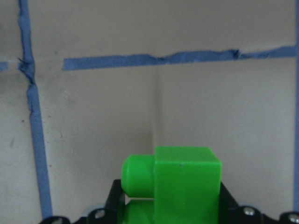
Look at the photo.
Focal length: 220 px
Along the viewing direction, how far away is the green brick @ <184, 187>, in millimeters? 130
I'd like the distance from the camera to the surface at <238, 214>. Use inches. 4.3
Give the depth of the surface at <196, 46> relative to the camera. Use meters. 0.190
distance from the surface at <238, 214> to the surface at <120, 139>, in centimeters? 11.5
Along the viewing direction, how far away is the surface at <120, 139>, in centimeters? 19.5
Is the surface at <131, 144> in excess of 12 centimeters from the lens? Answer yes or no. Yes.
